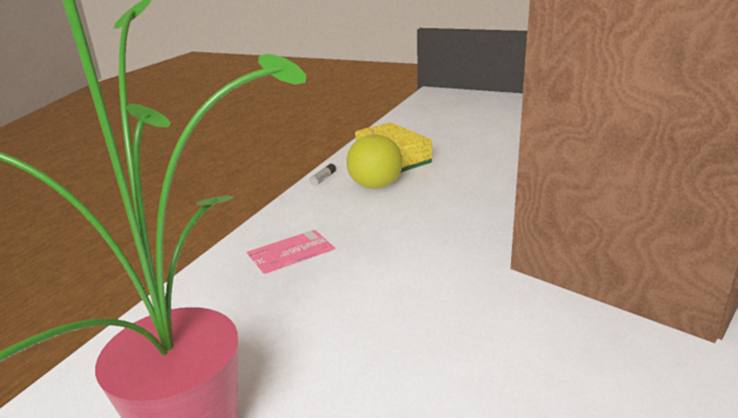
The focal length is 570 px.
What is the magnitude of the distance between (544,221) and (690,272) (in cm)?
12.6

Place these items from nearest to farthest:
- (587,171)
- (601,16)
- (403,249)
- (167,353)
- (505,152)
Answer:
(167,353) < (601,16) < (587,171) < (403,249) < (505,152)

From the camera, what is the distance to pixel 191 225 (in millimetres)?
373

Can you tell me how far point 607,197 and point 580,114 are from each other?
74mm

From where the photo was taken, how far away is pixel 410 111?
1.060 meters

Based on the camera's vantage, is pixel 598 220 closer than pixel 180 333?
No

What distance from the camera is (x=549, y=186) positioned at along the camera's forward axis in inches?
20.32

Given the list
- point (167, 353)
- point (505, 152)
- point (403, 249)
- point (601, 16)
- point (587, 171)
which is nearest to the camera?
point (167, 353)

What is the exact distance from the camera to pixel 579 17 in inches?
17.45

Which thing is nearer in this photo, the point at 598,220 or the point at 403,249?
the point at 598,220

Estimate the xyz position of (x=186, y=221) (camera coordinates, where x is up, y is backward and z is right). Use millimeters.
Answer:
(-61, -2757, -877)

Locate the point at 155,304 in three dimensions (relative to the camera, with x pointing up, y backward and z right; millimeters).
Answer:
(-59, -356, -133)

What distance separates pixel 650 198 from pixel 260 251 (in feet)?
1.289

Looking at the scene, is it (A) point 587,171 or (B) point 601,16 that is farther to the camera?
(A) point 587,171

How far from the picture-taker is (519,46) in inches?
42.69

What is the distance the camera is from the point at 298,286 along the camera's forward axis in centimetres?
57.4

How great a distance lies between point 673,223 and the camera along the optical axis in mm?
455

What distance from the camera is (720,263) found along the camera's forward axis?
0.443 meters

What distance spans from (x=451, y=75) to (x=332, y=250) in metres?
0.656

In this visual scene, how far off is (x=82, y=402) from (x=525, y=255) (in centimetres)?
40.8

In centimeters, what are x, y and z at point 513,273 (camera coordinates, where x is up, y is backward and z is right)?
(-6.5, -57.4, 14.4)

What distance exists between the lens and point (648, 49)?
1.374 ft

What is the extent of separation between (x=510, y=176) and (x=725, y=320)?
14.06 inches
